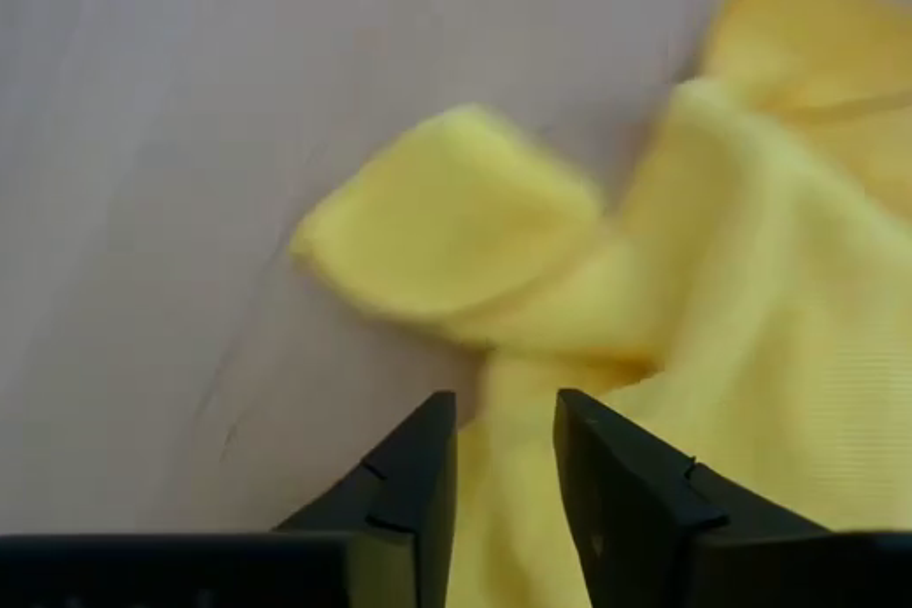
Please estimate how far the yellow towel at [746, 307] lies ahead of the gripper tips along its pointing axis.
Answer:
0.045 meters
Is the yellow towel at [746, 307] on the left or right of the gripper as seen in the photo?
Answer:
Right
